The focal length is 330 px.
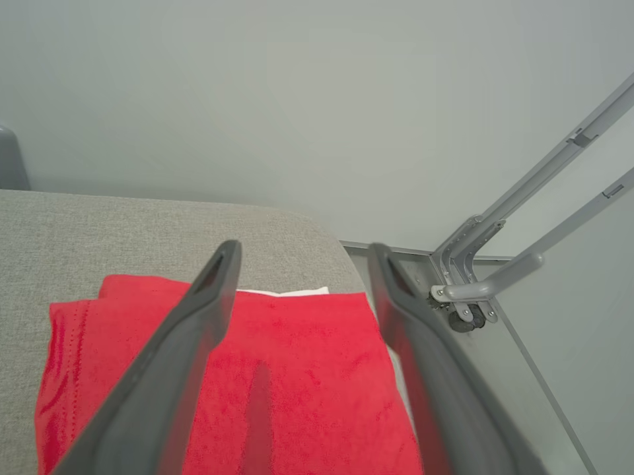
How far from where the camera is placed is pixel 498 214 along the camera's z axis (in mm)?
837

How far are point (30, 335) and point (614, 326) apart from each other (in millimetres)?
906

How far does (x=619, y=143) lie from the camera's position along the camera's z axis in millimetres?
663

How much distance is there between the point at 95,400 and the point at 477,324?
84.0cm

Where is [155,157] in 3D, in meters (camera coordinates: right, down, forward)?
(-0.279, -0.139, 0.547)

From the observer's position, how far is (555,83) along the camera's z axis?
60.7 centimetres

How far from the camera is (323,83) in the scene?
51.4 centimetres

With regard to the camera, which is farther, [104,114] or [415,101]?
[415,101]

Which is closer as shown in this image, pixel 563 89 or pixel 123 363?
pixel 123 363

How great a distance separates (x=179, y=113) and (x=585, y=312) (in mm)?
888

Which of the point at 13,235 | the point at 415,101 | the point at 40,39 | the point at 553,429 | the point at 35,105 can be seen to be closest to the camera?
the point at 13,235

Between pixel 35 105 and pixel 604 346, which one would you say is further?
pixel 604 346

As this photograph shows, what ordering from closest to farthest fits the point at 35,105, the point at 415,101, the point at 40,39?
the point at 40,39, the point at 35,105, the point at 415,101

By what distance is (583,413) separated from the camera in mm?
667

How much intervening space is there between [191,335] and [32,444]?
0.572ft

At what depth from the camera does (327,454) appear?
0.18m

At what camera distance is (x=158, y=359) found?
0.07 meters

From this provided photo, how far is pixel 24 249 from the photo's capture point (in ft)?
0.75

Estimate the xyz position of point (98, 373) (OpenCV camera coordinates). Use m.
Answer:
(-0.112, 0.070, 0.161)

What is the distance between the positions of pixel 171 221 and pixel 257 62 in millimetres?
294

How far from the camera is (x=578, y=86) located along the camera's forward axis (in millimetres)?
622

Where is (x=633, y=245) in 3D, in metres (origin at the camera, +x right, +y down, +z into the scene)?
(0.626, 0.015, 0.632)

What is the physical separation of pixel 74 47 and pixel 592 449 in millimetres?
1142
